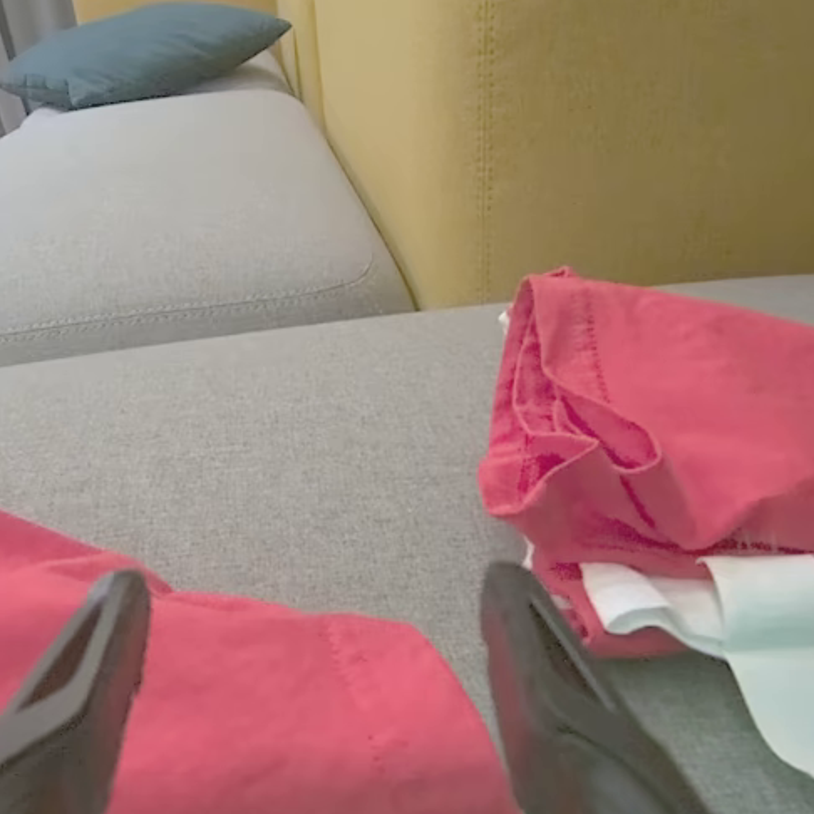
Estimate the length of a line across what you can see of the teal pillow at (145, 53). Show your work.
Physical span: about 53.2 cm
Edge pixels: (14, 93), (270, 16)
Span in pixels = sqrt((270 - 14)^2 + (93 - 16)^2) = 267 px
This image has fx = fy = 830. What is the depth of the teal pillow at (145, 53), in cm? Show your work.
Depth = focal length * physical span / span in pixels = 830 * 53.2 / 267 = 165.4 cm
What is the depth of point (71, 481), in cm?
30.0
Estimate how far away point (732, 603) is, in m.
0.188
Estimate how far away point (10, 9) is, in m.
3.221
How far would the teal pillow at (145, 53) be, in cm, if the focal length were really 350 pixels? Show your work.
Depth = focal length * physical span / span in pixels = 350 * 53.2 / 267 = 69.7 cm
